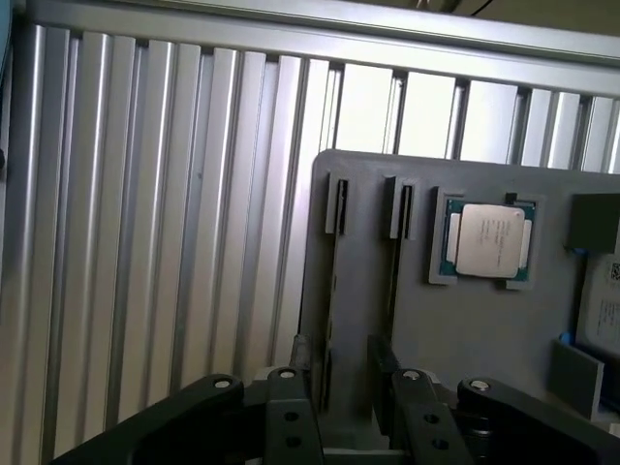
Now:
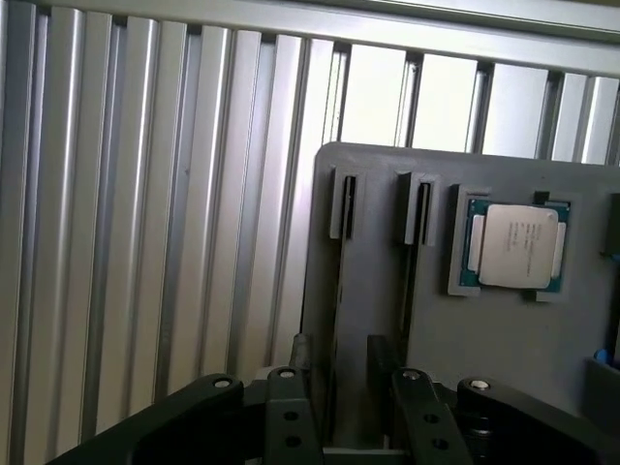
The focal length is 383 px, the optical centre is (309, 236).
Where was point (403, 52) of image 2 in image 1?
[390, 70]
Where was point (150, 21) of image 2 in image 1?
[168, 44]
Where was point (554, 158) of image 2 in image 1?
[523, 162]
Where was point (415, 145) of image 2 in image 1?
[400, 151]
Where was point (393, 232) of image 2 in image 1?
[381, 228]
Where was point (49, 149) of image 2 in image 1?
[80, 156]
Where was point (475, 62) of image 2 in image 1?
[453, 79]
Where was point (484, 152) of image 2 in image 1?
[462, 158]
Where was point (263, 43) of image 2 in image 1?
[267, 62]
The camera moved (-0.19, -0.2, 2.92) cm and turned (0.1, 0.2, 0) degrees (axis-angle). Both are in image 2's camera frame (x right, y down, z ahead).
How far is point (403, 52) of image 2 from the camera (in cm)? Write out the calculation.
Match in image 1: (390, 70)
Lens distortion: small
With the camera's turn undone = (390, 70) rotated by (-0.1, -0.2, 0) degrees = (389, 71)
Disparity in y = 71 - 52 = 19 px
Pixels from centre = 71 - 236 = -165 px
Depth = (focal length * move down - pixels from centre * move ahead) / disparity = (383 * (-0.2) - (-165) * 2.92) / 19 = (-76.6 - (-481.8)) / 19 = 405.2 / 19 = 21.3 cm
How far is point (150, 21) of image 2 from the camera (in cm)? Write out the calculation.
Match in image 1: (168, 44)
Lens distortion: small
With the camera's turn undone = (168, 44) rotated by (-0.1, -0.2, 0) degrees = (167, 45)
Disparity in y = 45 - 21 = 24 px
Pixels from centre = 45 - 236 = -191 px
Depth = (focal length * move down - pixels from centre * move ahead) / disparity = (383 * (-0.2) - (-191) * 2.92) / 24 = (-76.6 - (-557.72)) / 24 = 481.12 / 24 = 20.0 cm
